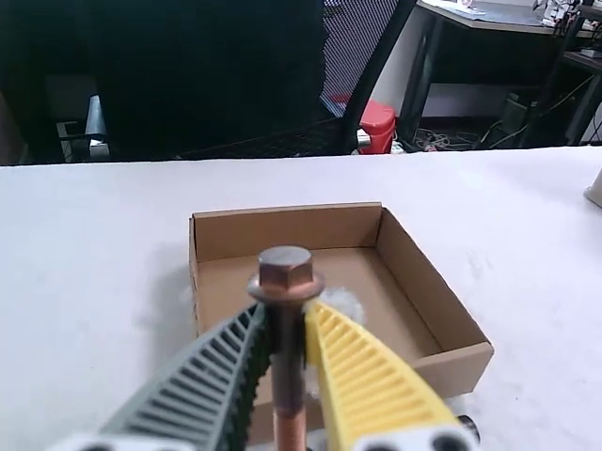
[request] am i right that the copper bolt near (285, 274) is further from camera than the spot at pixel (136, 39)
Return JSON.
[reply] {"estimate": false}
